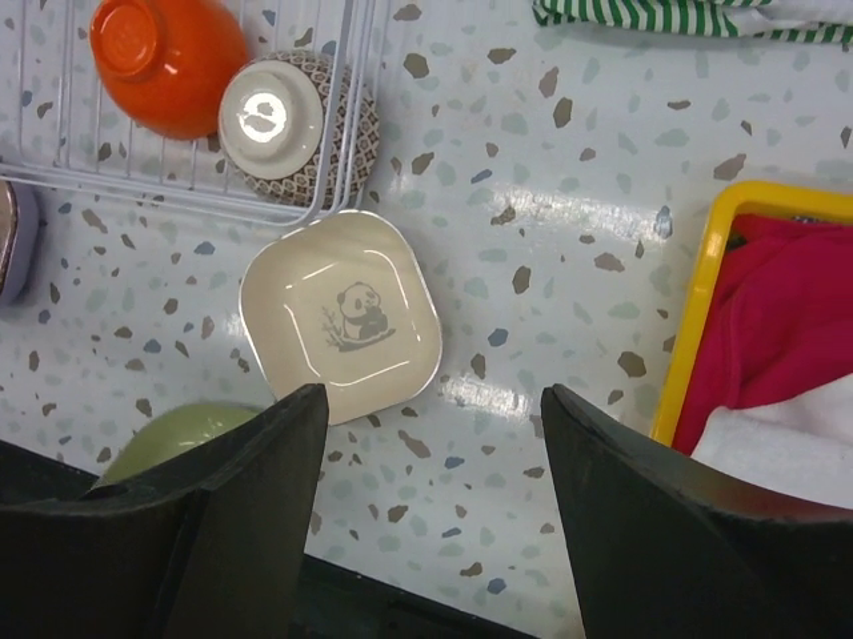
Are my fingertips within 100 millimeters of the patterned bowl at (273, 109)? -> no
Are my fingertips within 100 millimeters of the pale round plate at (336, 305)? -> no
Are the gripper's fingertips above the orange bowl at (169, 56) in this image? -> no
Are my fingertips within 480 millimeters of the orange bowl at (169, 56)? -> yes
